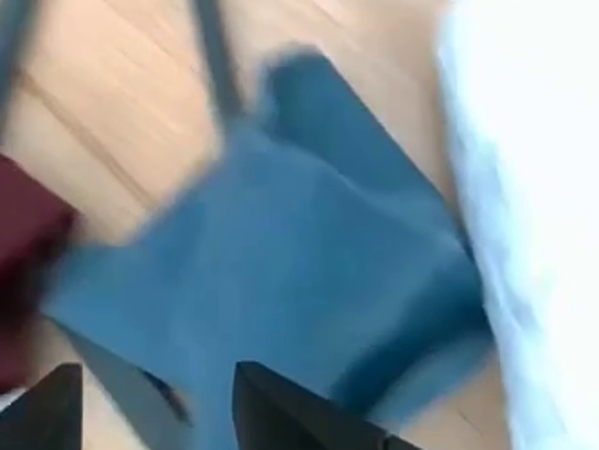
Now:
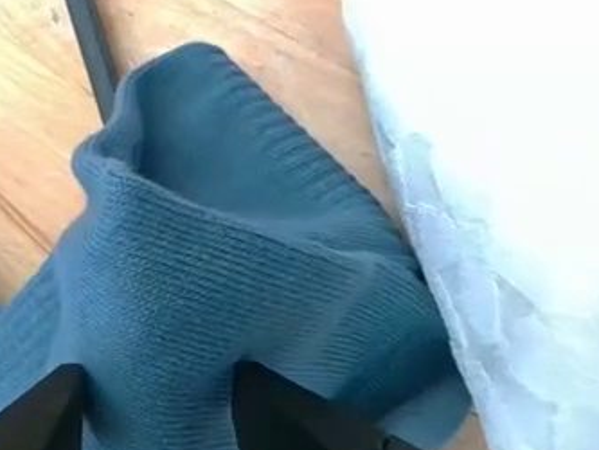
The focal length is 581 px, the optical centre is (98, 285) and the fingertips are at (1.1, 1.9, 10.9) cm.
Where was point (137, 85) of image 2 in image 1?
[272, 78]
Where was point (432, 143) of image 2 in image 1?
[501, 151]
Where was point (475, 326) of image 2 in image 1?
[514, 289]
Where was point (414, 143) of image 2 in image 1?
[487, 150]
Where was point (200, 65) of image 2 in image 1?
[314, 66]
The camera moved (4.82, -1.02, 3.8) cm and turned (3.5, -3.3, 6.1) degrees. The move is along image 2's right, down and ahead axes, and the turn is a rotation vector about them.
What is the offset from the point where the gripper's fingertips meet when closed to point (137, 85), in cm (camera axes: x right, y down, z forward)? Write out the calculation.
In image 1: (272, 78)
Lens distortion: small
With the camera's turn undone = (272, 78) rotated by (-3.5, 3.3, -6.1) degrees = (284, 95)
Disparity in x = 284 - 137 = 147 px
Pixels from centre = 284 - 98 = 186 px
Depth = (focal length * move right - pixels from centre * move ahead) / disparity = (581 * 4.82 - 186 * 3.8) / 147 = (2800.42 - 706.8) / 147 = 2093.62 / 147 = 14.2 cm
Right of the camera = (x - centre x) * depth / focal length = (137 - 98) * 14.2 / 581 = 1.0 cm
Down from the camera = (y - centre y) * depth / focal length = (85 - 285) * 14.2 / 581 = -4.9 cm
From the fingertips = (right, down, depth) - fingertips = (1.0, -4.9, 14.2) - (1.1, 1.9, 10.9) = (-0.1, -6.8, 3.3) cm
If I closed now, would that point be between the fingertips? no
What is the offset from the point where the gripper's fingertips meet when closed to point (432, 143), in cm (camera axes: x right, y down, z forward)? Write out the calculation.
In image 1: (501, 151)
Lens distortion: small
With the camera's turn undone = (501, 151) rotated by (-3.5, 3.3, -6.1) degrees = (531, 138)
Disparity in x = 531 - 432 = 99 px
Pixels from centre = 531 - 98 = 433 px
Depth = (focal length * move right - pixels from centre * move ahead) / disparity = (581 * 4.82 - 433 * 3.8) / 99 = (2800.42 - 1645.4) / 99 = 1155.02 / 99 = 11.7 cm
Right of the camera = (x - centre x) * depth / focal length = (432 - 98) * 11.7 / 581 = 6.7 cm
Down from the camera = (y - centre y) * depth / focal length = (143 - 285) * 11.7 / 581 = -2.9 cm
From the fingertips = (right, down, depth) - fingertips = (6.7, -2.9, 11.7) - (1.1, 1.9, 10.9) = (5.6, -4.8, 0.8) cm
If I closed now, would that point be between the fingertips? no
